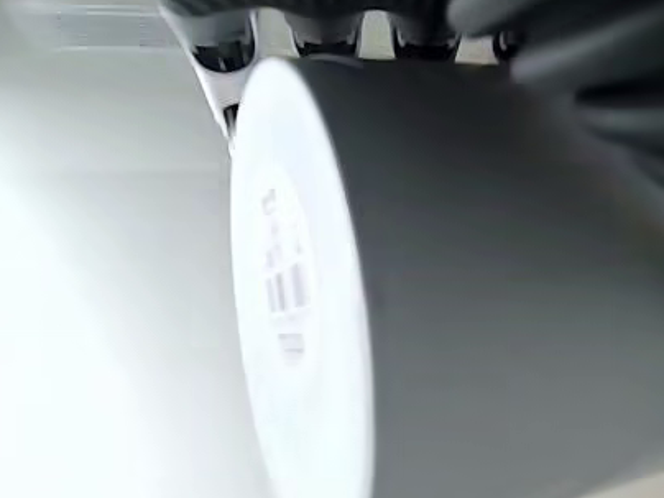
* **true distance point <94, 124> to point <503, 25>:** 152.1 centimetres.
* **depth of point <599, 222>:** 7.1 centimetres.
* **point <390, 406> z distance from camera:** 6.8 centimetres.
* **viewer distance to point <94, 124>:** 142.6 centimetres.
